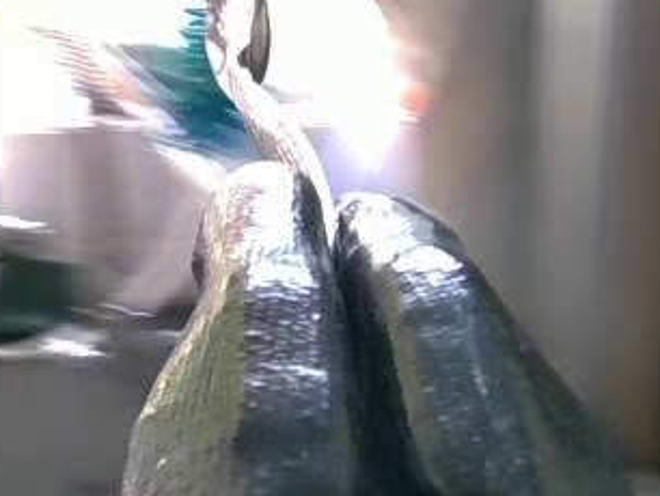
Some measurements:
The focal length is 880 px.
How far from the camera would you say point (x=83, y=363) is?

approximately 53.7 cm

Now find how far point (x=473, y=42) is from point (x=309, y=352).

approximately 39.6 cm

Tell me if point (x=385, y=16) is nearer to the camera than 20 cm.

nope

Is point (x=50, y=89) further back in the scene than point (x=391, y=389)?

yep

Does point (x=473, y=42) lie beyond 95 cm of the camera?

nope

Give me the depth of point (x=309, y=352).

approximately 6.4 cm

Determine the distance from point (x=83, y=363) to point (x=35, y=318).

approximately 4.5 cm

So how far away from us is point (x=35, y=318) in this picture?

approximately 54.5 cm

